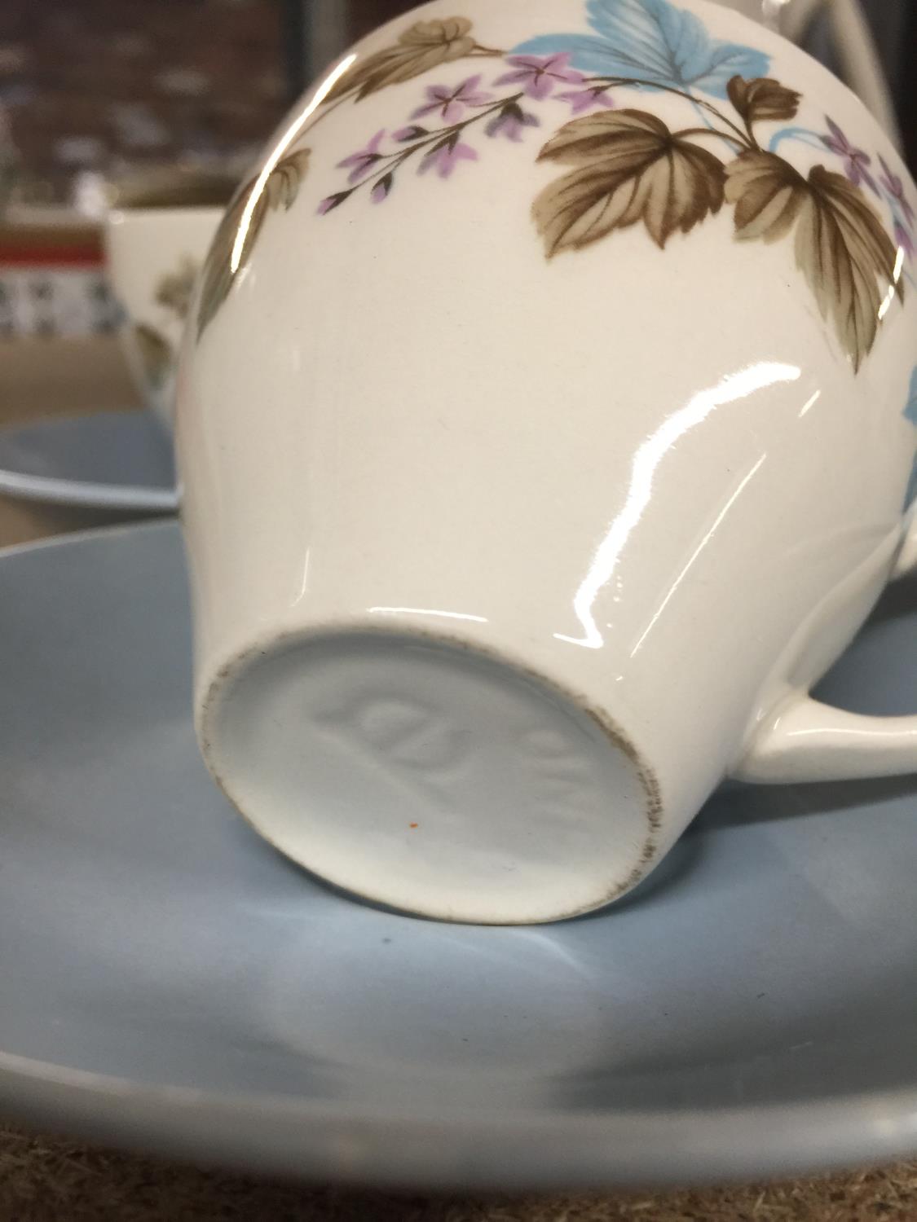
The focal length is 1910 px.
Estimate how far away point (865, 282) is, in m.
0.28
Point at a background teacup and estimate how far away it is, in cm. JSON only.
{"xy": [159, 266], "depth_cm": 45.7}
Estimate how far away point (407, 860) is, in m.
0.28
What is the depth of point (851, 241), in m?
0.28
